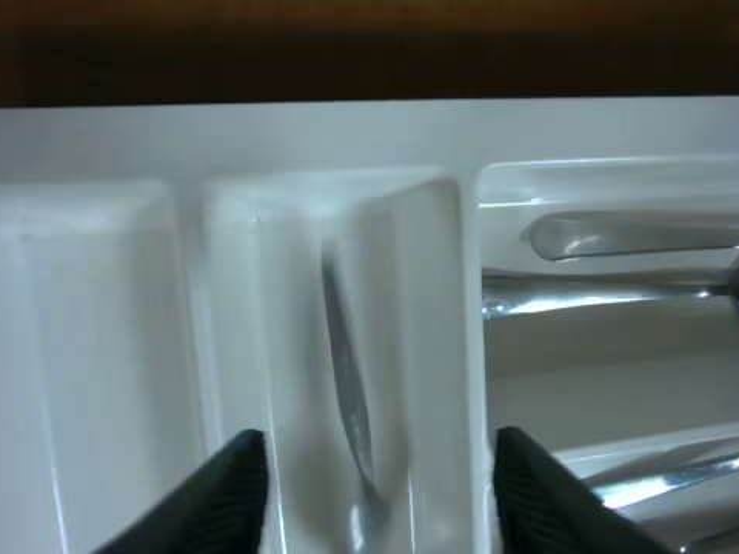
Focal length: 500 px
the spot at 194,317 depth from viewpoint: 174 mm
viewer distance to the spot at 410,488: 212 mm
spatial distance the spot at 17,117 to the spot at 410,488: 189 mm
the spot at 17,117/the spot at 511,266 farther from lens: the spot at 511,266
